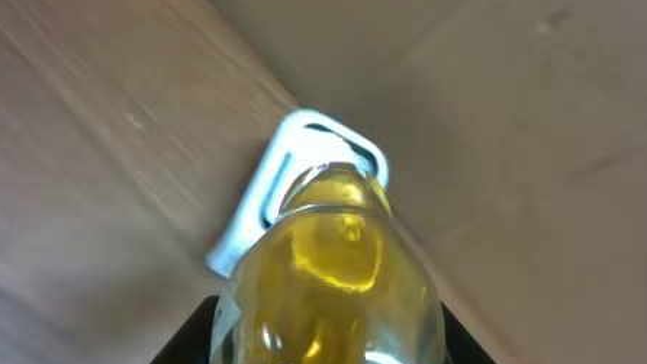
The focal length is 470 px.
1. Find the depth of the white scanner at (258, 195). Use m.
Approximately 0.316 m.
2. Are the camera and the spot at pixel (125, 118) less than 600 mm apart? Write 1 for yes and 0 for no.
1
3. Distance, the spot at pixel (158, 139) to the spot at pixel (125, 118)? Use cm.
Approximately 3.0 cm.
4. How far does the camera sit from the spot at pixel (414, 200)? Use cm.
Approximately 43.0 cm.
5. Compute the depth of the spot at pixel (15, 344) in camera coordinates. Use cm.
Approximately 29.2 cm.
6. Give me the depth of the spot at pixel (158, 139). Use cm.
Approximately 37.4 cm.
